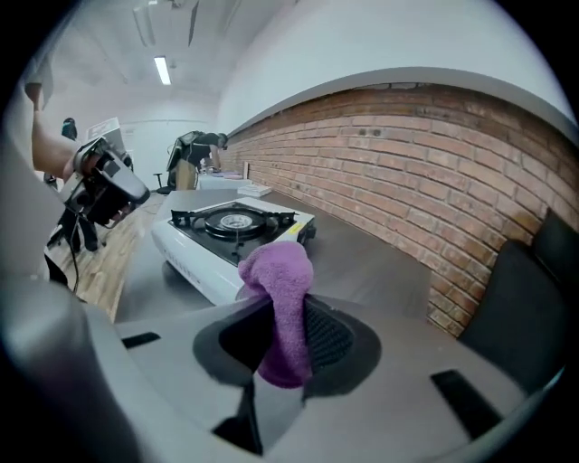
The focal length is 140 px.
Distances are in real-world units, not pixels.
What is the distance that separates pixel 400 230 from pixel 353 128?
523 mm

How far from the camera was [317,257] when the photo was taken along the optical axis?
36.1 centimetres

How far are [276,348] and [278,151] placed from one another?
1.257 m

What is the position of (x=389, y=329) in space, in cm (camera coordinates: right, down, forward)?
(18.2, 18.1, 17.7)

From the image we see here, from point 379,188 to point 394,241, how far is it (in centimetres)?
23.4

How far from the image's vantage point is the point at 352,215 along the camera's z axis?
0.631m

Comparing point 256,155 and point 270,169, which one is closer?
point 270,169

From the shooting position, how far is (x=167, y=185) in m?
2.184

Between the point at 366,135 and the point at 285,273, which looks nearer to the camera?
the point at 285,273

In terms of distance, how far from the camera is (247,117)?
1242mm

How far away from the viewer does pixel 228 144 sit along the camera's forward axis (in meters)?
2.540

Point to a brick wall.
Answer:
[434,164]

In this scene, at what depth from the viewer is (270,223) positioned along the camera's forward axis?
301 mm

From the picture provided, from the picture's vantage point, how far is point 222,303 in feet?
0.492

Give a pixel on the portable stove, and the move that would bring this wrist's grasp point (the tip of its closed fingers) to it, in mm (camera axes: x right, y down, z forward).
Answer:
(231,222), offset (-116, -68, 179)

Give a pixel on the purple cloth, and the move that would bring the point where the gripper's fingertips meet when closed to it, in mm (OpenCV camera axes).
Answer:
(276,272), offset (-1, -20, -7)

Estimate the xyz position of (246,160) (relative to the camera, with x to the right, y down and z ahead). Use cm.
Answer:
(-56.2, -93.4, 171.2)

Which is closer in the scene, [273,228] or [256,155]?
[273,228]

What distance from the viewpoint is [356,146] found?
0.556 meters

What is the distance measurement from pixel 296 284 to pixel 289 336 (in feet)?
0.129
